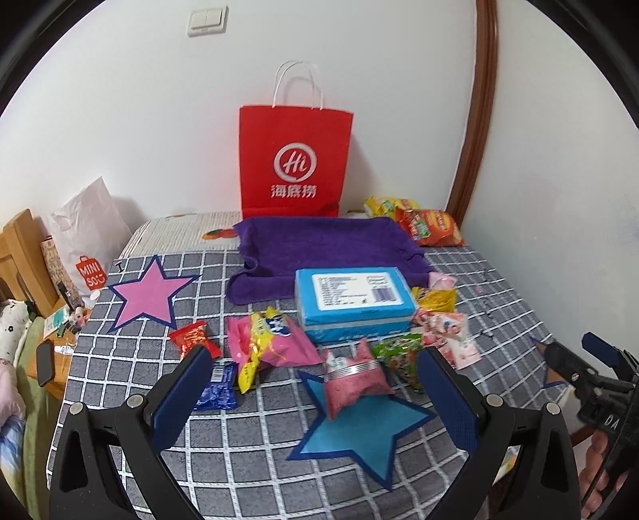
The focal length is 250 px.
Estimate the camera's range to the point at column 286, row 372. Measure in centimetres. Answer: 27.8 cm
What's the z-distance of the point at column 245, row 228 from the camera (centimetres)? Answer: 47.3 cm
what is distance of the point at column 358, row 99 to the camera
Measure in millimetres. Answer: 494 mm
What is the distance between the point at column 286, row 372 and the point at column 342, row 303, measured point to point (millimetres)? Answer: 109 mm
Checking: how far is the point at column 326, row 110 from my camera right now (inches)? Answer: 15.7 in
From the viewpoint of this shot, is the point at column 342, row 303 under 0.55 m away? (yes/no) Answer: yes
